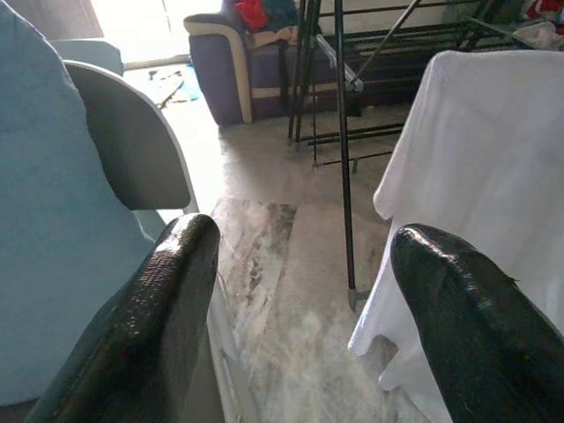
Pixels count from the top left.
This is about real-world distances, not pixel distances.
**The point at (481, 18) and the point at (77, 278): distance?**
about 1263 mm

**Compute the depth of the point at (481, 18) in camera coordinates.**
about 1093 mm

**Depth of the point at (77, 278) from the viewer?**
about 383 mm

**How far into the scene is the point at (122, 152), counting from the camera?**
about 412 mm

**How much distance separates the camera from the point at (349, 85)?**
about 793 mm

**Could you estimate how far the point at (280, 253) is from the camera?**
about 1127 mm

